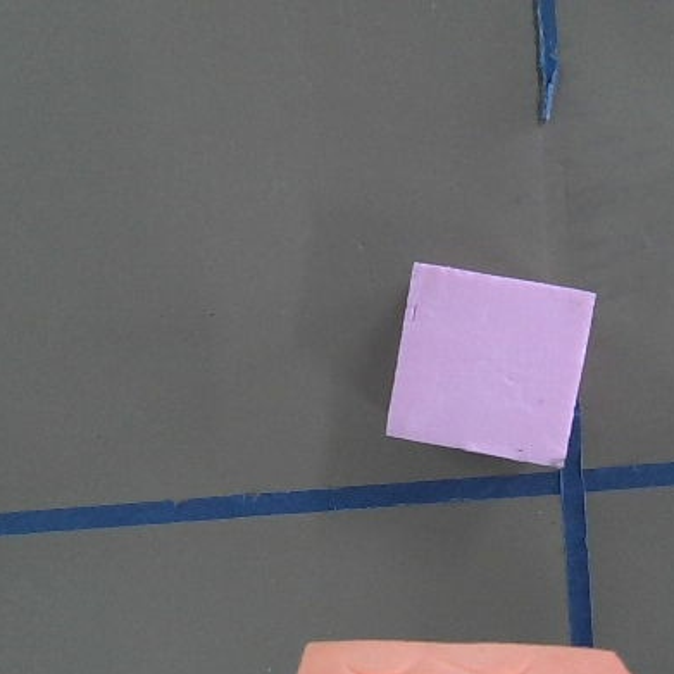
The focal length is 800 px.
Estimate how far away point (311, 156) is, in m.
0.324
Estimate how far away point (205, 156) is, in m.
0.325
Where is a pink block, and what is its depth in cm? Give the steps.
Location: (492, 362)
Opposite edges: (399, 349), (579, 381)
Apparent span = √((579 - 399)² + (381 - 349)²) = 183 px
True span ≈ 6.2 cm
Distance = focal length × true span / apparent span = 800 × 6.2 / 183 = 27.1 cm
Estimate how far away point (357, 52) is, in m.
0.320
